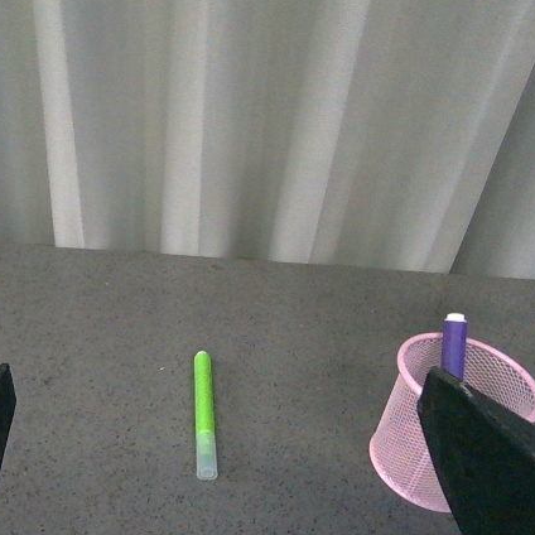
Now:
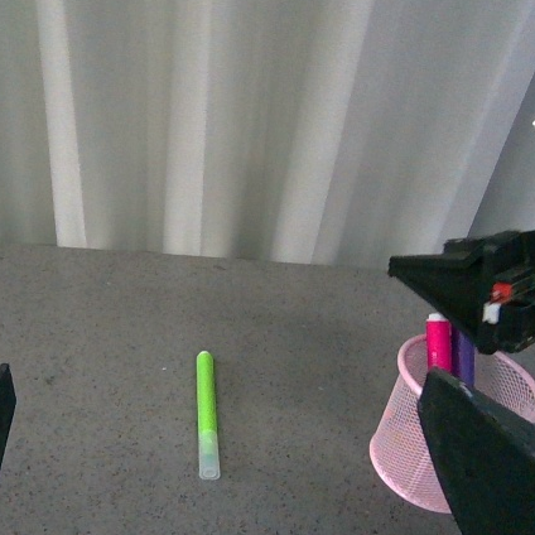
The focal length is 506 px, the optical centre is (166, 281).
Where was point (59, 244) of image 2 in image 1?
[57, 244]
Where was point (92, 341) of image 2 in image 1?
[90, 341]
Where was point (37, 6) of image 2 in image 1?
[33, 7]
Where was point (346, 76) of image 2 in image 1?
[343, 75]
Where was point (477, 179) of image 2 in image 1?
[475, 178]
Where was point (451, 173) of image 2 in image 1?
[448, 172]
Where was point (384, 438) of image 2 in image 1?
[383, 438]
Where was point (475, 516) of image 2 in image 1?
on the gripper
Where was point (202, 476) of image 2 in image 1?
[200, 476]
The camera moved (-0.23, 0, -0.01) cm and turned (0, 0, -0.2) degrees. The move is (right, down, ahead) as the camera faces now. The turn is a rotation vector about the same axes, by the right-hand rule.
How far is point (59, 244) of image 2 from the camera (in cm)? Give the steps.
Match in image 1: (57, 244)
Lens distortion: small
Without the rotation = (57, 244) rotated by (0, 0, 0.2) degrees = (57, 244)
Disparity in x = 57 − 59 = -2 px, too small to triangulate
Estimated depth ≈ 68.6 cm
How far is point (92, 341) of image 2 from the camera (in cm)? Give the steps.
Match in image 1: (90, 341)
Lens distortion: small
Without the rotation = (90, 341) rotated by (0, 0, 0.2) degrees = (90, 341)
Disparity in x = 90 − 92 = -2 px, too small to triangulate
Estimated depth ≈ 50.9 cm
